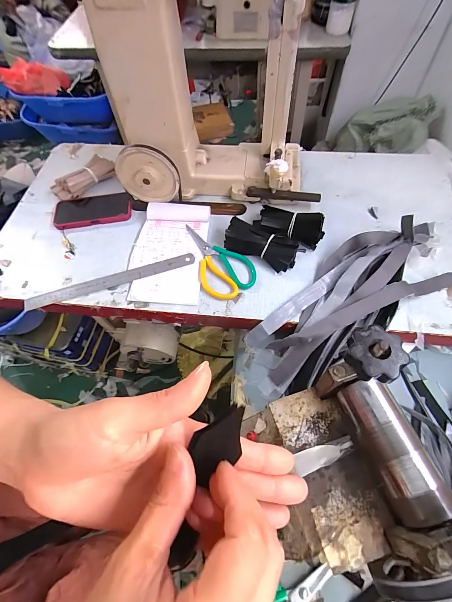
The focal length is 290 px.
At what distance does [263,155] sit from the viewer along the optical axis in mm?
664

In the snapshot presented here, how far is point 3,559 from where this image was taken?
0.297 meters

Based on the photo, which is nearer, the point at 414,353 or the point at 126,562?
the point at 126,562

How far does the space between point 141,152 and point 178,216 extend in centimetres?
13.9

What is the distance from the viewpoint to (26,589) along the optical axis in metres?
0.370

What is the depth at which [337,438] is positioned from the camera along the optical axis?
11.55 inches

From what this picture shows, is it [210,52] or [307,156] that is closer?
[307,156]

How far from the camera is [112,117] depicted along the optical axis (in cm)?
148.6

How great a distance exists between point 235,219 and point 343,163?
37.8 cm

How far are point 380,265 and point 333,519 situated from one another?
0.392m

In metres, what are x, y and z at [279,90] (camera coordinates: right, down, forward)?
(0.104, -0.410, 0.570)

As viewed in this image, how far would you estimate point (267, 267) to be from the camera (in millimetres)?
575

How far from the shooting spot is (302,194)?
634mm

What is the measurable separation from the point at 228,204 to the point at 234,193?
0.030m

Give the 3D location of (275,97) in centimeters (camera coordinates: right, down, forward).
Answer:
(10.0, -41.0, 59.0)

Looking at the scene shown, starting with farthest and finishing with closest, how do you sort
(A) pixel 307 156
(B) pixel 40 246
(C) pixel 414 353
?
(A) pixel 307 156, (B) pixel 40 246, (C) pixel 414 353

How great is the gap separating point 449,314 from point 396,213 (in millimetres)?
254

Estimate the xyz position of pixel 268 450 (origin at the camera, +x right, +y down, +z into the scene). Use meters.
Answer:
(0.026, 0.089, 0.175)

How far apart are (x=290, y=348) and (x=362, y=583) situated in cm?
32.0

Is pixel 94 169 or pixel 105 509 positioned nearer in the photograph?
pixel 105 509

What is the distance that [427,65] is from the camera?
1.227m

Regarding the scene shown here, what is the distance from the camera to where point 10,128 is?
7.017 ft

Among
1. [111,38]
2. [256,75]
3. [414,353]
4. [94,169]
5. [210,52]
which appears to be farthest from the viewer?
[256,75]
